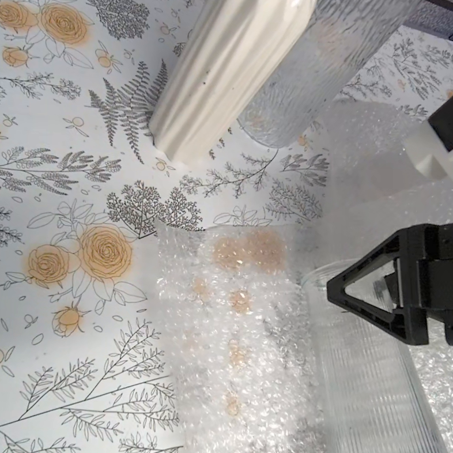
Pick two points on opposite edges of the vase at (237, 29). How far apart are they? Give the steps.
Physical size ~ 5.6 cm
Edges: (203, 7), (282, 57)
Apparent size = sqrt((282 - 203)**2 + (57 - 7)**2) = 93 px
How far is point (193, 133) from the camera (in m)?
0.303
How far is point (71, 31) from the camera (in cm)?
33.3
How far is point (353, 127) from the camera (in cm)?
46.1
